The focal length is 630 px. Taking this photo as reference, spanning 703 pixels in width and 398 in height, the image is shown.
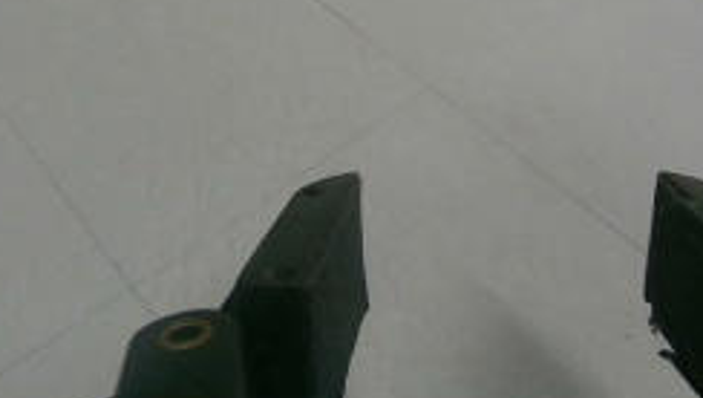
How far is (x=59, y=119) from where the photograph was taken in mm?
183

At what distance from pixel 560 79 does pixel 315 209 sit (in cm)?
11.4

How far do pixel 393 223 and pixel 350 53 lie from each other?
6.1 centimetres

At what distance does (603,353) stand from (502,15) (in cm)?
11.2

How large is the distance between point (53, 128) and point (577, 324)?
0.14m

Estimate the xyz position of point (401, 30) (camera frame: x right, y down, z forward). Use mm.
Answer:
(16, -52, 193)

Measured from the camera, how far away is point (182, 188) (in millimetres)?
165

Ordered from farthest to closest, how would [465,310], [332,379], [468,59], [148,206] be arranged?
[468,59], [148,206], [465,310], [332,379]

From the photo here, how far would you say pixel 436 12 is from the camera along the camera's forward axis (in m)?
0.20

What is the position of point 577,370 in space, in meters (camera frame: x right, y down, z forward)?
(0.048, 0.037, 0.128)

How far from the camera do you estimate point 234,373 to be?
6.4cm

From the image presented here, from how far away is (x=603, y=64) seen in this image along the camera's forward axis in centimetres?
17.8

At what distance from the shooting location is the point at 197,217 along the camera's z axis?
160mm

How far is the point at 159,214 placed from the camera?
0.16 metres

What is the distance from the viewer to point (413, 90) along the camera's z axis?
178 mm

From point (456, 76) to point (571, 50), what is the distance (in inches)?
1.47

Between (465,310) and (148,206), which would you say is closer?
(465,310)

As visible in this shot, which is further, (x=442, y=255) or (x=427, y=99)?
(x=427, y=99)

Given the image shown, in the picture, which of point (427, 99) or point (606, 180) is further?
point (427, 99)

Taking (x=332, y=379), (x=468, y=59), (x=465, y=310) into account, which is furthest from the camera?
(x=468, y=59)

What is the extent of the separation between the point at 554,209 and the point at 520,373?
0.143 feet

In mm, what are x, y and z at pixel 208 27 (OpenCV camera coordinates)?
(-43, -53, 200)

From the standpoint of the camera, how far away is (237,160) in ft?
0.55
